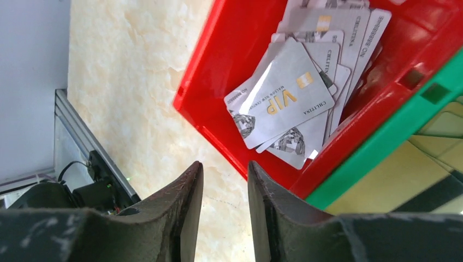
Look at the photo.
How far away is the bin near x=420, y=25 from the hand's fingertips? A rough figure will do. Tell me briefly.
Around 144 millimeters, I'd say.
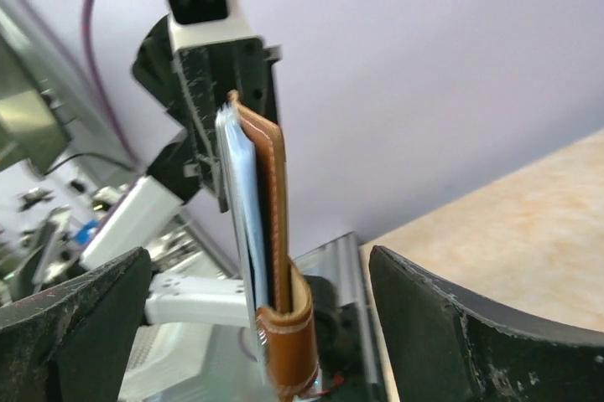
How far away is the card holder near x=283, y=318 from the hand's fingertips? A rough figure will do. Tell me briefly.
Around 54 millimeters, I'd say.
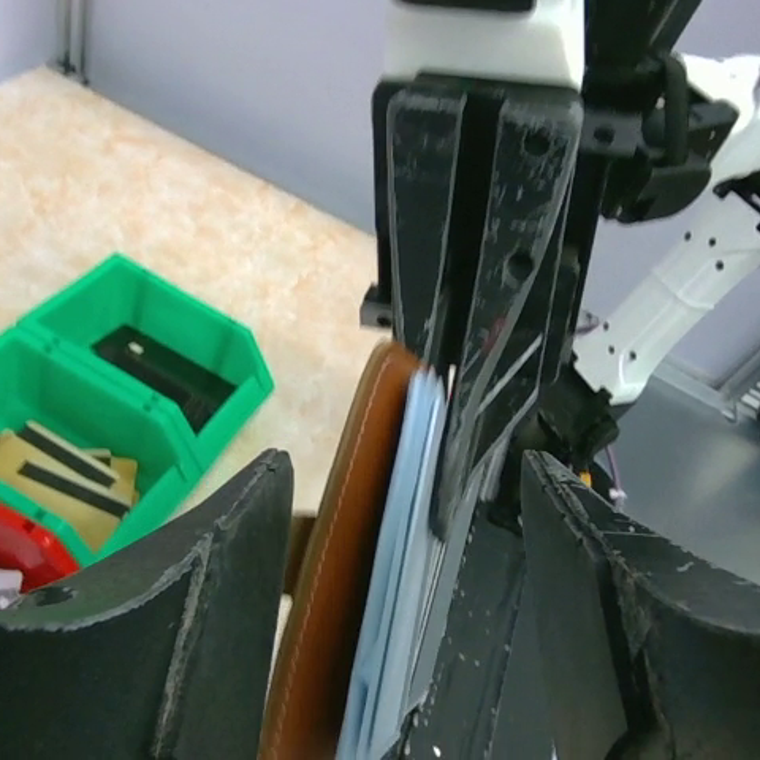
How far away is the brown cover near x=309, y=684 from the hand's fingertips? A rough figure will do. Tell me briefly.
Around 53 millimeters, I'd say.
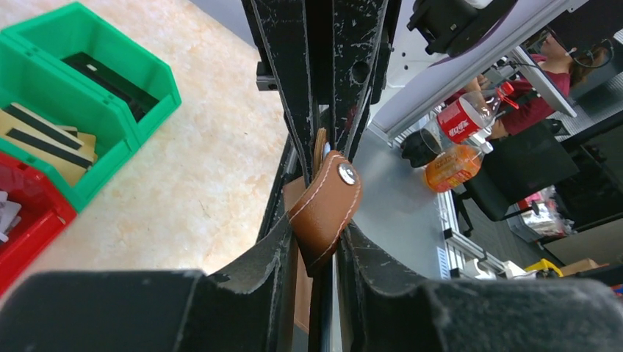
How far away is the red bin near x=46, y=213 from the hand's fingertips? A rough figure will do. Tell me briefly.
Around 330 millimeters, I'd say.
